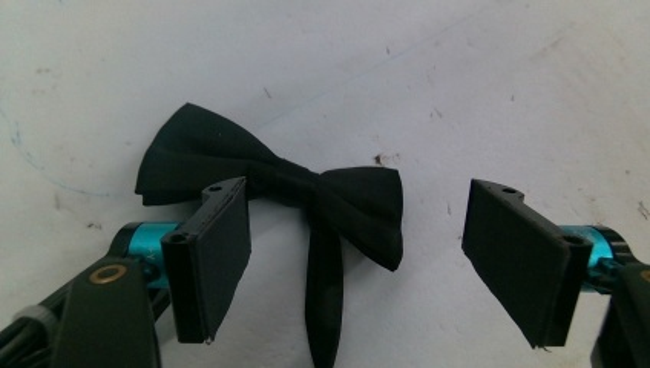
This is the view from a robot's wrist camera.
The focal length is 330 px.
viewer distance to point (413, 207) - 14.7 cm
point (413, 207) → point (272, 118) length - 7.3 cm
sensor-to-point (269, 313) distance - 12.5 cm
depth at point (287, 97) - 14.8 cm
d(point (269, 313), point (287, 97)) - 9.0 cm
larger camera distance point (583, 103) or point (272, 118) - point (583, 103)
